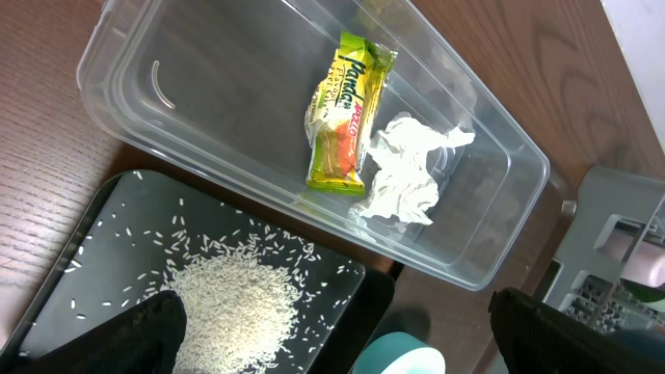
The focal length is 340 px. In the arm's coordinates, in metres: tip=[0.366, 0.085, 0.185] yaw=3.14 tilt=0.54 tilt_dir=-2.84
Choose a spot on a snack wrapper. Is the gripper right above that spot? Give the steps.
Snack wrapper: pixel (340, 114)
Spot straight below the gripper: (210, 167)
Offset right in the image ≈ 0.090 m
Offset up in the image ≈ 0.038 m
Image right, in the arm's axes = (cos(yaw), sin(yaw)) = (cos(3.14), sin(3.14)) = (-1.000, 0.002)
Image up, in the arm's axes = (-sin(yaw), cos(yaw)) = (-0.002, -1.000)
Move = offset right · image right + offset up · image up = 0.090 · (-1.000, 0.002) + 0.038 · (-0.002, -1.000) = (-0.090, -0.038) m
Target = tip + move = (0.366, 0.085) + (-0.090, -0.038) = (0.276, 0.047) m
Distance to move = √((-0.090)² + (-0.038)²) = 0.098 m
Lined up (within 0.02 m)? 0.098 ≥ 0.02, so no
